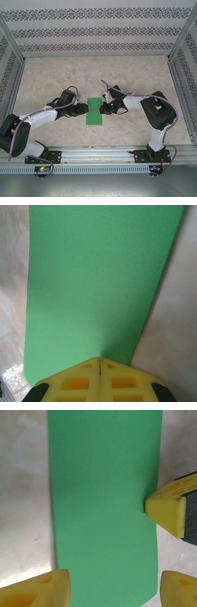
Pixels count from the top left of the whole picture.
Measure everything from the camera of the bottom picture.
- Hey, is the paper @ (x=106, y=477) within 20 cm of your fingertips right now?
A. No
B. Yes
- B
